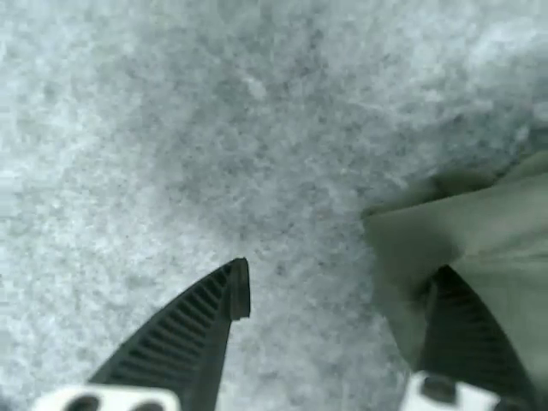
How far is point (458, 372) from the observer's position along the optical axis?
7.5 cm

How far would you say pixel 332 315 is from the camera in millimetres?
140

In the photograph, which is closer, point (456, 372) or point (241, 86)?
point (456, 372)

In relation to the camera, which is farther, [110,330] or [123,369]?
[110,330]

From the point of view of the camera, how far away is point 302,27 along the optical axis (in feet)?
0.389

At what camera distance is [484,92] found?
120 mm

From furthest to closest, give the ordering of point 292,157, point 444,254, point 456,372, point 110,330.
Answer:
point 110,330
point 292,157
point 444,254
point 456,372

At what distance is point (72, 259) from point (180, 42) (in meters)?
0.086

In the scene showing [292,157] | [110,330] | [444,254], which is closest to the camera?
[444,254]

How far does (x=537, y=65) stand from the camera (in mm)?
117

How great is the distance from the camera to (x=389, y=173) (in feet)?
0.417

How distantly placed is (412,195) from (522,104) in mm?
43

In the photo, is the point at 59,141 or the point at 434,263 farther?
the point at 59,141

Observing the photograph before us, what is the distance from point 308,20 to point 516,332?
10.9cm

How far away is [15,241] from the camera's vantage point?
142 mm

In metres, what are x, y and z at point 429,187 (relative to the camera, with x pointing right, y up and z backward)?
(0.051, 0.006, -0.127)

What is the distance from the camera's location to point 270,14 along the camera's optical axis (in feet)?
0.389

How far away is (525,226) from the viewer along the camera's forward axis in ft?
0.340

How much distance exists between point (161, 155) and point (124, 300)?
0.057 m

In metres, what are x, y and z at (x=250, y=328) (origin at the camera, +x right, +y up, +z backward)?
(-0.008, -0.045, -0.144)

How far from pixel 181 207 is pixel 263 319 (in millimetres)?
51

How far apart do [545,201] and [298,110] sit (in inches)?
2.89

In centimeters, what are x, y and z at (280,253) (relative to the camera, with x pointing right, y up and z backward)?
(0.3, -1.6, -13.6)
